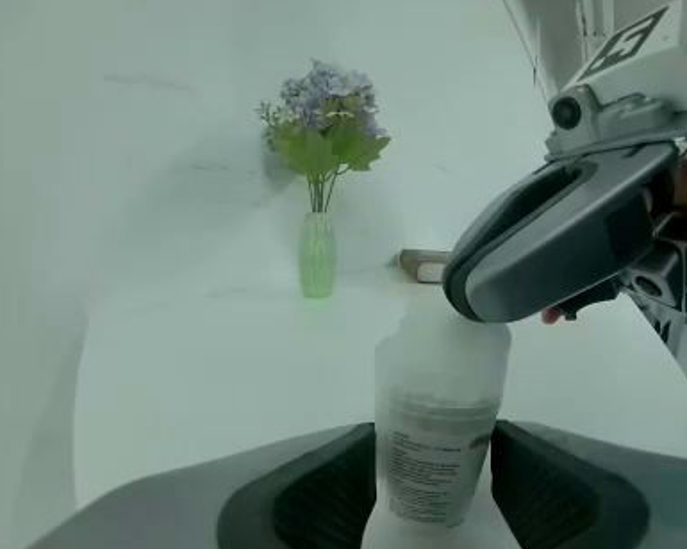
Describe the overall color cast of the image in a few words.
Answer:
Pale, cool green tint
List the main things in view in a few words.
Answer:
Flowers, vase, plastic container, robot grippers, table
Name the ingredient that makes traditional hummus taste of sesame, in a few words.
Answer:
Tahini, a sesame paste
The point at pixel (438, 428) vs the surface at (443, 111): is the first one farther from the camera? Answer yes or no.
Answer:
no
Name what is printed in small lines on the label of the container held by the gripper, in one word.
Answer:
Text
